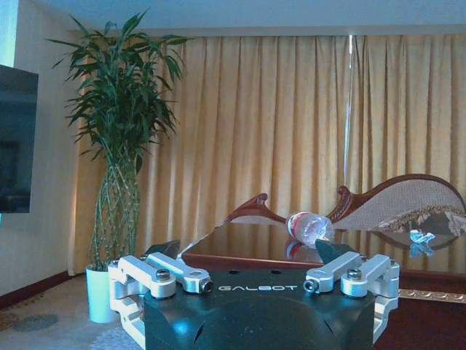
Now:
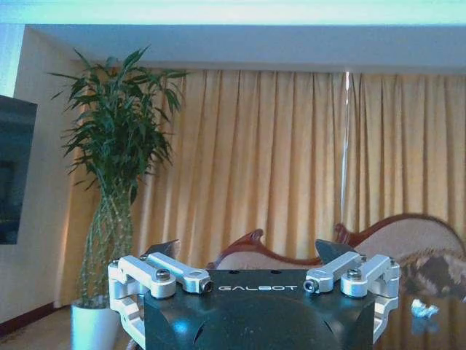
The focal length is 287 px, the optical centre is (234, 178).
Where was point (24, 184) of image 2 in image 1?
[32, 154]
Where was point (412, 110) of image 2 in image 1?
[417, 72]
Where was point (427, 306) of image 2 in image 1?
[424, 234]
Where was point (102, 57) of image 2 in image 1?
[100, 24]
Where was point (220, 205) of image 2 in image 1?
[224, 174]
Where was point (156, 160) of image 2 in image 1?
[160, 129]
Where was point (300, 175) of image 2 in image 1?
[303, 141]
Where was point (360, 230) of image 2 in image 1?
[362, 192]
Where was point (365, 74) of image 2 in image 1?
[368, 36]
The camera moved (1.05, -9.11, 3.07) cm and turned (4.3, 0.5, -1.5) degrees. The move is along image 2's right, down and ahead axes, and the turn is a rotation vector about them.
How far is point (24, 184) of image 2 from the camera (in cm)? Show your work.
Match in image 1: (32, 154)
Lens distortion: small
Corrected for the turn = (32, 154) rotated by (-4.3, -0.5, 1.5) degrees = (30, 170)
Disparity in y = 170 - 184 = -14 px
Pixels from centre = 170 - 178 = -8 px
Depth = (focal length · move down - pixels from centre · move ahead) / disparity = (287 · (-9.11) - (-8) · 3.07) / (-14) = (-2614.57 - (-24.56)) / (-14) = -2590.01 / (-14) = 185.0 cm
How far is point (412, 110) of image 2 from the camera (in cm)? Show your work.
Match in image 1: (417, 72)
Lens distortion: small
Corrected for the turn = (417, 72) rotated by (-4.3, -0.5, 1.5) degrees = (412, 101)
Disparity in y = 101 - 110 = -9 px, too small to triangulate
Estimated depth ≈ 255.9 cm
